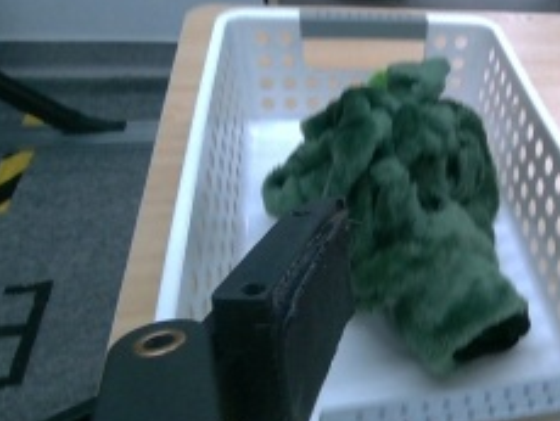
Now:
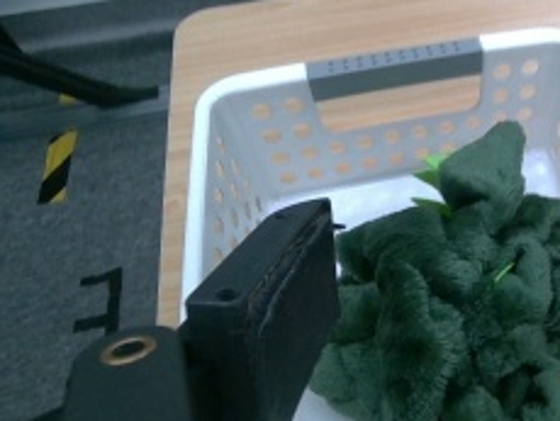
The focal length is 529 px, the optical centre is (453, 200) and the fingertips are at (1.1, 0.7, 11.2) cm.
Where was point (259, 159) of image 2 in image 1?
[250, 80]
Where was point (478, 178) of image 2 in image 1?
[413, 72]
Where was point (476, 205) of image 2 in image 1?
[410, 85]
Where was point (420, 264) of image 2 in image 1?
[370, 113]
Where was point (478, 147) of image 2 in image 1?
[416, 64]
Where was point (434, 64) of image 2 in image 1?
[392, 27]
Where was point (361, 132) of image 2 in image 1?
[331, 73]
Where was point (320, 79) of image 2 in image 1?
[308, 21]
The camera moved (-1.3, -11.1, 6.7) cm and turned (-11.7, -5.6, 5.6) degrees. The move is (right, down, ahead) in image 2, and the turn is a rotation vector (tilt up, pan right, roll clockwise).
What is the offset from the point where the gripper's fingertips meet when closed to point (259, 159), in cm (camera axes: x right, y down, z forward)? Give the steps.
Match in image 1: (250, 80)
Lens distortion: small
Without the rotation = (250, 80) rotated by (11.7, 5.6, -5.6) degrees = (280, -15)
Disparity in y = -15 - 159 = -174 px
Pixels from centre = -15 - 200 = -215 px
Depth = (focal length × move down - pixels from centre × move ahead) / disparity = (529 × (-11.1) - (-215) × 6.7) / (-174) = (-5871.9 - (-1440.5)) / (-174) = -4431.4 / (-174) = 25.5 cm
Right of the camera = (x - centre x) × depth / focal length = (259 - 453) × 25.5 / 529 = -9.4 cm
Down from the camera = (y - centre y) × depth / focal length = (159 - 200) × 25.5 / 529 = -2.0 cm
From the fingertips = (right, down, depth) - fingertips = (-9.4, -2.0, 25.5) - (1.1, 0.7, 11.2) = (-10.5, -2.7, 14.3) cm
Between the fingers? no
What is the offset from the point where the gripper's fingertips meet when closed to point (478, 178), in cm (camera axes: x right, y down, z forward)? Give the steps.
Match in image 1: (413, 72)
Lens distortion: small
Without the rotation = (413, 72) rotated by (11.7, 5.6, -5.6) degrees = (445, -47)
Disparity in y = -47 - 178 = -225 px
Pixels from centre = -47 - 200 = -247 px
Depth = (focal length × move down - pixels from centre × move ahead) / disparity = (529 × (-11.1) - (-247) × 6.7) / (-225) = (-5871.9 - (-1654.9)) / (-225) = -4217 / (-225) = 18.7 cm
Right of the camera = (x - centre x) × depth / focal length = (478 - 453) × 18.7 / 529 = 0.9 cm
Down from the camera = (y - centre y) × depth / focal length = (178 - 200) × 18.7 / 529 = -0.8 cm
From the fingertips = (right, down, depth) - fingertips = (0.9, -0.8, 18.7) - (1.1, 0.7, 11.2) = (-0.2, -1.5, 7.5) cm
Between the fingers? no
